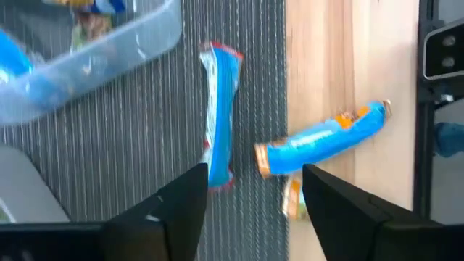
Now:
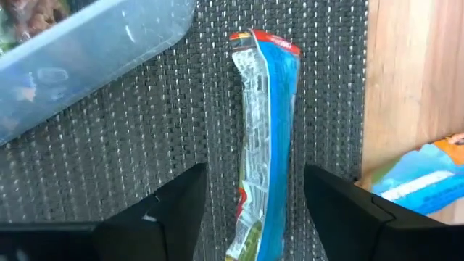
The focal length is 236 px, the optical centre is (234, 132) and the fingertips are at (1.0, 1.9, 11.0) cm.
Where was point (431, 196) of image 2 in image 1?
[330, 147]
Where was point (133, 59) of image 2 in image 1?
[144, 58]
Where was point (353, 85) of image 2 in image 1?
[278, 79]
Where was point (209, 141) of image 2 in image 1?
[187, 110]
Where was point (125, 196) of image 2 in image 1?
[131, 142]
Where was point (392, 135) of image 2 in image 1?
[306, 111]
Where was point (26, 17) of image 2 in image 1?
[92, 30]
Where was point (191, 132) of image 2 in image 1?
[176, 105]
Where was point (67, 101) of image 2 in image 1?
[104, 81]
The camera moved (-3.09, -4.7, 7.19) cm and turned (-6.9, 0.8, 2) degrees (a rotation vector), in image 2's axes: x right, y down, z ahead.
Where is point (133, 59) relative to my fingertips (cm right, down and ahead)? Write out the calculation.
In image 1: (144, 58)
Lens distortion: small
Without the rotation = (144, 58) rotated by (6.9, -0.8, -2) degrees = (133, 28)
Shift in y = 28 − 59 = -31 px
Pixels from centre = 28 − 132 = -104 px
Depth = (focal length × move down − pixels from centre × move ahead) ÷ shift = (236 × (-4.7) − (-104) × 7.19) ÷ (-31) = (-1109.2 − (-747.76)) ÷ (-31) = -361.44 ÷ (-31) = 11.7 cm
Right of the camera = (x − centre x) × depth ÷ focal length = (133 − 234) × 11.7 ÷ 236 = -5.0 cm
Down from the camera = (y − centre y) × depth ÷ focal length = (59 − 132) × 11.7 ÷ 236 = -3.6 cm
From the fingertips = (right, down, depth) − fingertips = (-5.0, -3.6, 11.7) − (1.0, 1.9, 11.0) = (-6.0, -5.5, 0.7) cm
If I closed now, would that point be between the fingertips? no
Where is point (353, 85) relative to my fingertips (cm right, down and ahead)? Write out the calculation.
In image 1: (278, 79)
Lens distortion: small
Without the rotation = (278, 79) rotated by (6.9, -0.8, -2) degrees = (274, 47)
Shift in x = 274 − 353 = -79 px
Pixels from centre = 274 − 234 = 40 px
Depth = (focal length × move right − pixels from centre × move ahead) ÷ shift = (236 × (-3.09) − 40 × 7.19) ÷ (-79) = (-729.24 − 287.6) ÷ (-79) = -1016.84 ÷ (-79) = 12.9 cm
Right of the camera = (x − centre x) × depth ÷ focal length = (353 − 234) × 12.9 ÷ 236 = 6.5 cm
Down from the camera = (y − centre y) × depth ÷ focal length = (85 − 132) × 12.9 ÷ 236 = -2.6 cm
From the fingertips = (right, down, depth) − fingertips = (6.5, -2.6, 12.9) − (1.0, 1.9, 11.0) = (5.5, -4.5, 1.9) cm
If I closed now, would that point be between the fingertips? no
